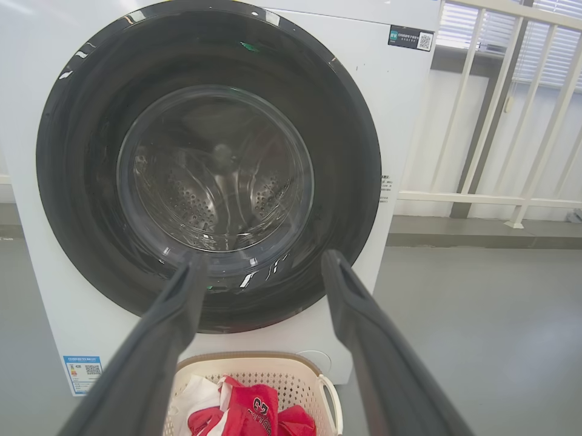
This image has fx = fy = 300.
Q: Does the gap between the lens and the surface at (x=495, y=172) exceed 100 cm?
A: Yes.
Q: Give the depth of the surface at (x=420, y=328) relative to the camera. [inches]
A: 34.2 in.
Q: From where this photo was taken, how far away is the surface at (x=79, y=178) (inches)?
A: 14.0 in.
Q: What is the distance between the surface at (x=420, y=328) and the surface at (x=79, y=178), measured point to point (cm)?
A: 89.0 cm.
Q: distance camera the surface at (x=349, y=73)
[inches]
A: 14.8 in.
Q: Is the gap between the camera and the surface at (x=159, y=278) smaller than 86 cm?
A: Yes.
